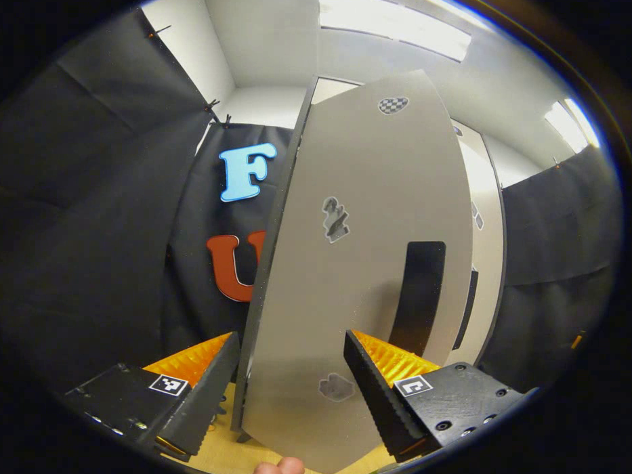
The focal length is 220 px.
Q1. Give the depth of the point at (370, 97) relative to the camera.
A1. 28.6 cm

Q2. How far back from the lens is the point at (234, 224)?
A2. 91.8 cm

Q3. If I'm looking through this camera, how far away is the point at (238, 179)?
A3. 95.0 cm

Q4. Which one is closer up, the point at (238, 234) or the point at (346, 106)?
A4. the point at (346, 106)

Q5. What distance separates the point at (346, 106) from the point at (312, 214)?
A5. 23.1 cm

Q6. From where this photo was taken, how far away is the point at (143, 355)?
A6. 53.2 cm

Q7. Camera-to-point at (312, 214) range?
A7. 29.3 cm

